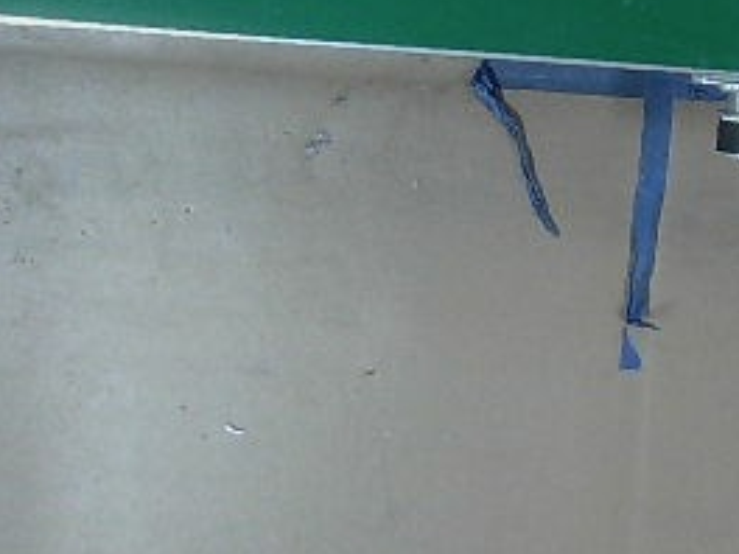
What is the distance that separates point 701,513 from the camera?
0.470m

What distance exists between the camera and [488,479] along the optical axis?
1.563 feet

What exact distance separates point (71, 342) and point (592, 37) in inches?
8.79

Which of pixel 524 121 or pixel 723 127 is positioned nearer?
pixel 723 127

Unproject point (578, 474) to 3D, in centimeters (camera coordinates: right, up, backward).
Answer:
(7.5, -7.1, -47.2)

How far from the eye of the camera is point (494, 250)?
46.0 cm

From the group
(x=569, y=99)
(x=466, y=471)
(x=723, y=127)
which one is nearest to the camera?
(x=723, y=127)

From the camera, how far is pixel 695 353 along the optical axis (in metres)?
0.459

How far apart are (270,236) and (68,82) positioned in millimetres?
89

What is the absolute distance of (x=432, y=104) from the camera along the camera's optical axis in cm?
45.2

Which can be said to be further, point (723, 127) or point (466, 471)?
point (466, 471)

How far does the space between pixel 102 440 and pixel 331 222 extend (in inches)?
4.54

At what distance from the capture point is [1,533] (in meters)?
0.499

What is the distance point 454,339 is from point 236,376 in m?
0.079

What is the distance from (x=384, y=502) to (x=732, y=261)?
151mm

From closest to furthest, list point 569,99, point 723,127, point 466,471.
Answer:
point 723,127
point 569,99
point 466,471

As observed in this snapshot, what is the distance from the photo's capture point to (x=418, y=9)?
0.375 m

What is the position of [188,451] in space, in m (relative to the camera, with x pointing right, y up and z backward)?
(-0.064, -0.062, -0.486)

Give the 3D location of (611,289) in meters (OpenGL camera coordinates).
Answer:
(0.085, -0.005, -0.458)

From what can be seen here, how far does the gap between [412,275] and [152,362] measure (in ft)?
0.323

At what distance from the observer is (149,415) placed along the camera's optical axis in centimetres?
48.5

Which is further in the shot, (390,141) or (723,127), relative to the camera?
(390,141)

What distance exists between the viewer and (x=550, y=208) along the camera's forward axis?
45.5 centimetres
